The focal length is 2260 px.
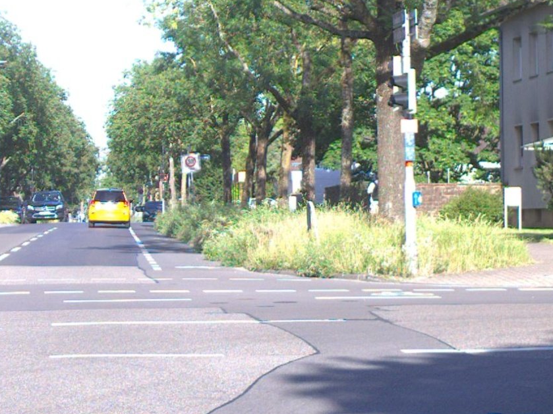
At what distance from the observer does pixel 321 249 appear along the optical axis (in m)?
35.4

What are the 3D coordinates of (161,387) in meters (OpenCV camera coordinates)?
(-0.79, 1.24, 15.66)

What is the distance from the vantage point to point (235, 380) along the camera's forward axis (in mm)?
16163

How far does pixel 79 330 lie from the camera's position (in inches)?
846

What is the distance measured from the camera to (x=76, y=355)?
62.0 feet

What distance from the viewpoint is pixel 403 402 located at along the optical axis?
1465 cm

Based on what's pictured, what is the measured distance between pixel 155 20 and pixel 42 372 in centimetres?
5823

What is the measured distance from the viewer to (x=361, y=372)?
54.8ft

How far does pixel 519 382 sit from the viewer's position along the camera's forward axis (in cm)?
1604

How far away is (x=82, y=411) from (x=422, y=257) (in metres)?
19.4

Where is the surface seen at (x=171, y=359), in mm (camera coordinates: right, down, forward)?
(-857, 1235, 18369)

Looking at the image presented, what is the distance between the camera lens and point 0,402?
14682 millimetres

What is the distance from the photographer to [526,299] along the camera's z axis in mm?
26489

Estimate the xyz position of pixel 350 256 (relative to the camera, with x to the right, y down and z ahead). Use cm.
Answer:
(110, 73, 3379)
